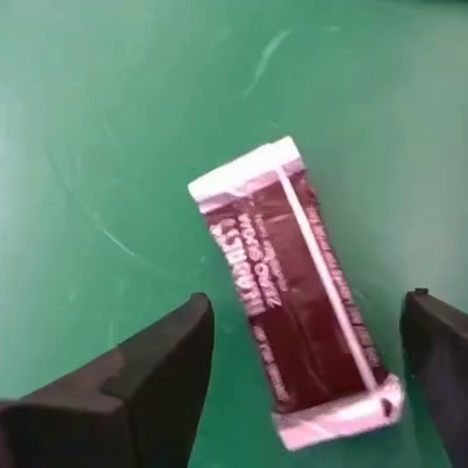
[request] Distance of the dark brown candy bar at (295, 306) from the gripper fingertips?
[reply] 0.9 cm
